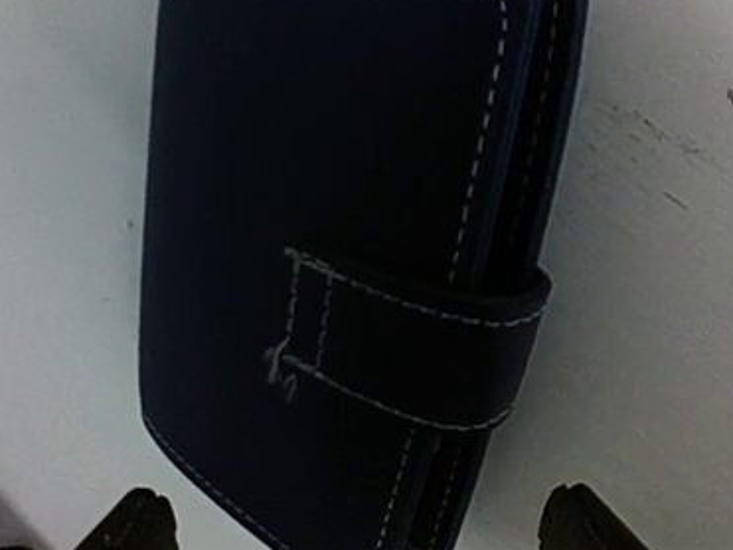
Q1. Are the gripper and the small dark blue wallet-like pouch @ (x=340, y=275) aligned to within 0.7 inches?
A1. no

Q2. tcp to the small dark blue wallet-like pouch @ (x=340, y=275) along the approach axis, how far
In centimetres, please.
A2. approximately 1.6 centimetres

